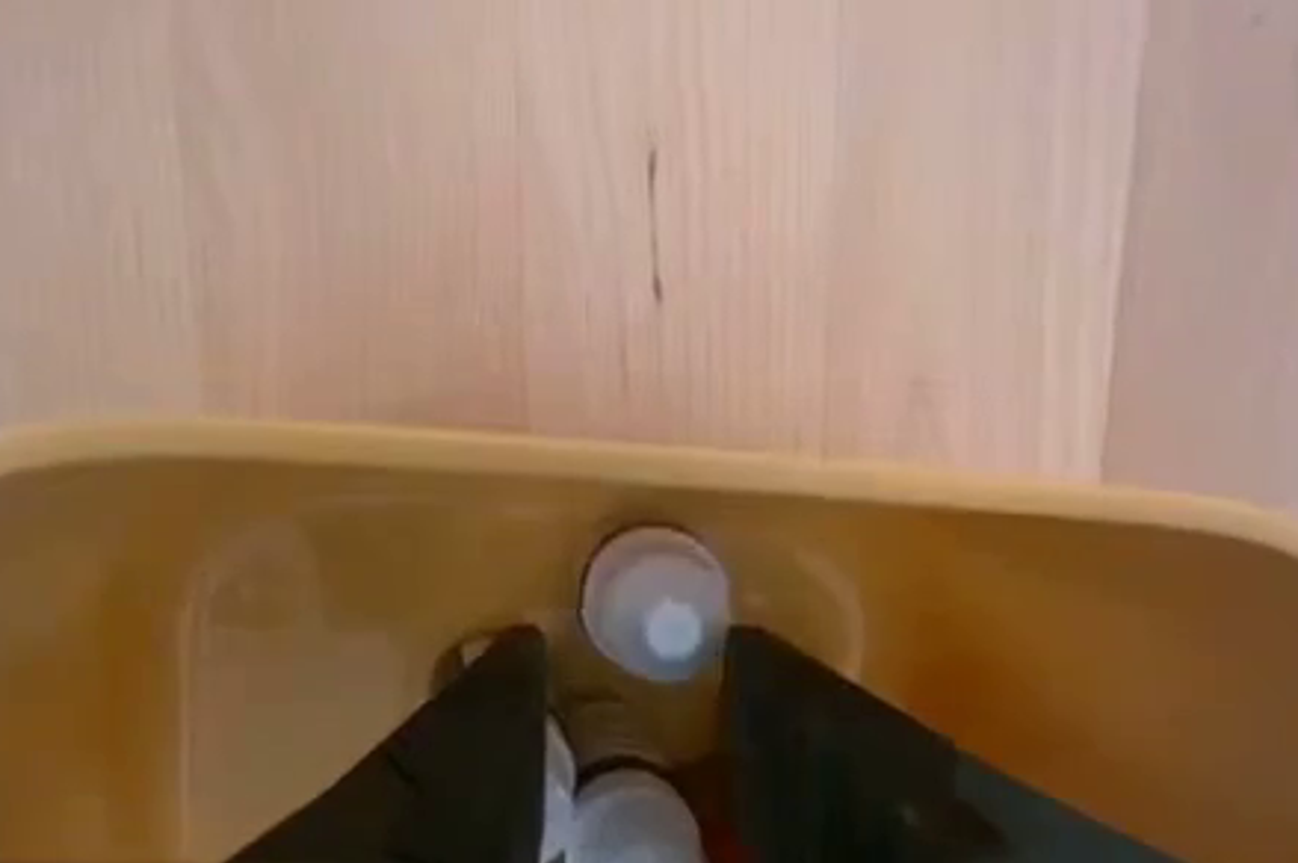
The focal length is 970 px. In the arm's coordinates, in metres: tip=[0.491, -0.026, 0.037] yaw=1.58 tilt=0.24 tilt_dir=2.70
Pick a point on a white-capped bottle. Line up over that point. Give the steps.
White-capped bottle: pixel (625, 840)
Going straight down, the gripper lands at: (577, 619)
Offset right in the image ≈ 0.001 m
Offset up in the image ≈ -0.018 m
Image right, in the arm's axes = (cos(yaw), sin(yaw)) = (cos(1.58), sin(1.58)) = (-0.009, 1.000)
Image up, in the arm's axes = (-sin(yaw), cos(yaw)) = (-1.000, -0.009)
Move = offset right × image right + offset up × image up = 0.001 × (-0.009, 1.000) + (-0.018) × (-1.000, -0.009) = (0.018, 0.001) m
Goal = tip + move = (0.491, -0.026) + (0.018, 0.001) = (0.509, -0.025) m
Length of the move = √(0.018² + 0.001²) = 0.018 m
Lined up before the move (within 0.02 m)? 0.018 < 0.02, so yes
